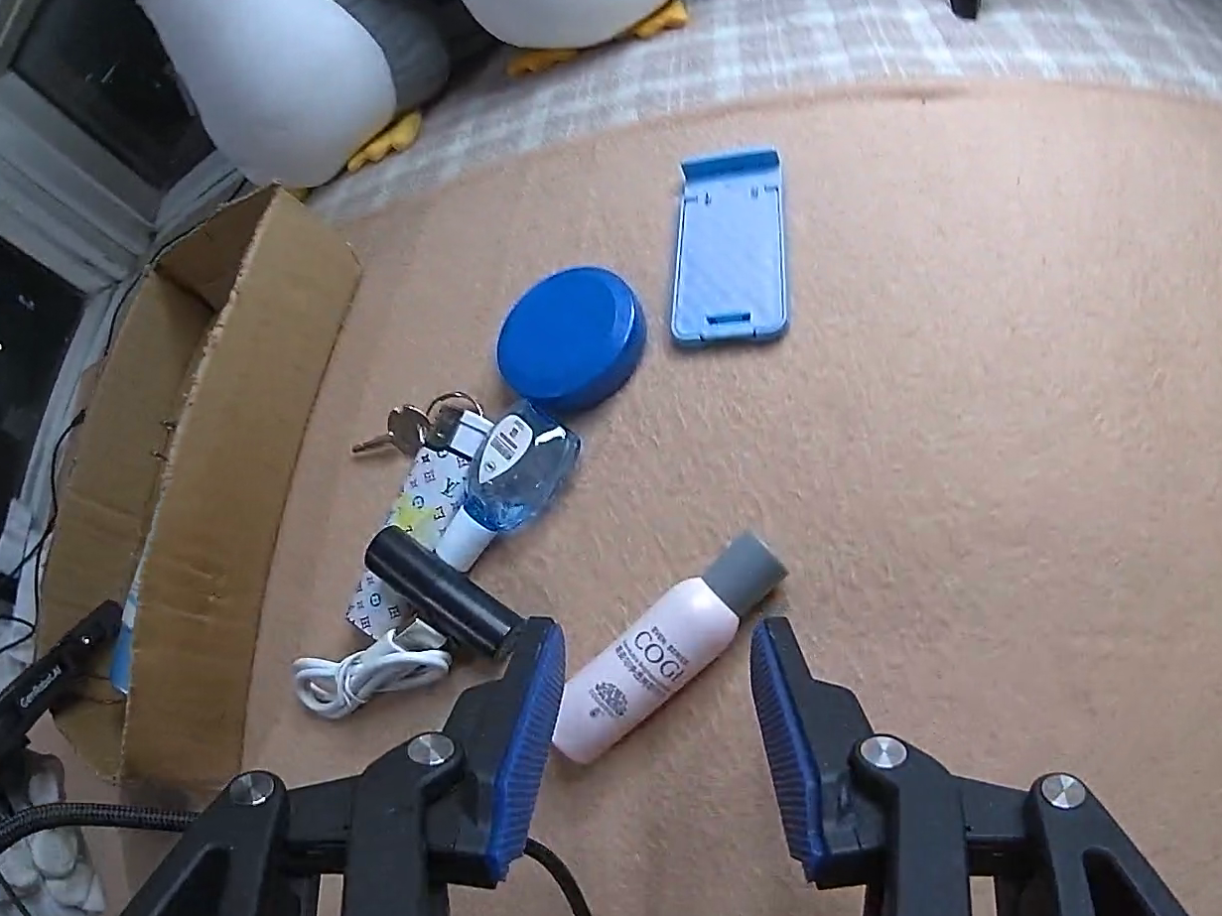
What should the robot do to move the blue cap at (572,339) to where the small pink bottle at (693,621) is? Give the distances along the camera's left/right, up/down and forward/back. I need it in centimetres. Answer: 3.5 right; 7.6 down; 4.6 back
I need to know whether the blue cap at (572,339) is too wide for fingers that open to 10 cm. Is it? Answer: nope
